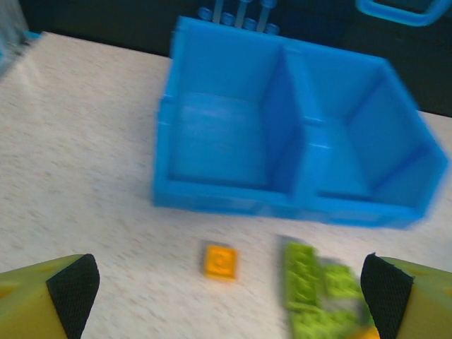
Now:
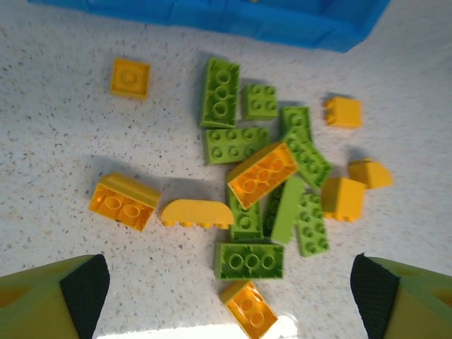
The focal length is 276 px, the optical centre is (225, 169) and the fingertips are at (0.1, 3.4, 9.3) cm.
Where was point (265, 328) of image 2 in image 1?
out of view
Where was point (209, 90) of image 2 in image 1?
[289, 271]
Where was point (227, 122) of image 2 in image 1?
[310, 303]
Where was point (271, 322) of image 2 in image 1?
out of view
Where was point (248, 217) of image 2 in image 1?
out of view
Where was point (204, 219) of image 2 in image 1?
out of view
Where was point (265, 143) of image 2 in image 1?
[352, 326]
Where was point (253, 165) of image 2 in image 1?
out of view
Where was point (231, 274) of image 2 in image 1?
out of view
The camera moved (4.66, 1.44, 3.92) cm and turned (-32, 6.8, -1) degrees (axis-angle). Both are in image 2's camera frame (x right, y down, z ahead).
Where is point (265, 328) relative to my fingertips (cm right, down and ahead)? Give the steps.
Match in image 1: out of view, so can't triangulate
Depth: about 24.9 cm
Right of the camera: about 3.6 cm
Down from the camera: about 14.5 cm
From the fingertips = (right, down, depth) - fingertips = (3.6, 14.5, 24.9) - (0.1, 3.4, 9.3) = (3.5, 11.1, 15.6) cm
Between the fingers? no
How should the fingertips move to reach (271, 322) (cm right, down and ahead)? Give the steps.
Match in image 1: out of view, so can't triangulate
Depth: about 25.1 cm
Right of the camera: about 4.2 cm
Down from the camera: about 14.1 cm
From the fingertips = (right, down, depth) - fingertips = (4.2, 14.1, 25.1) - (0.1, 3.4, 9.3) = (4.1, 10.7, 15.8) cm
Between the fingers? no
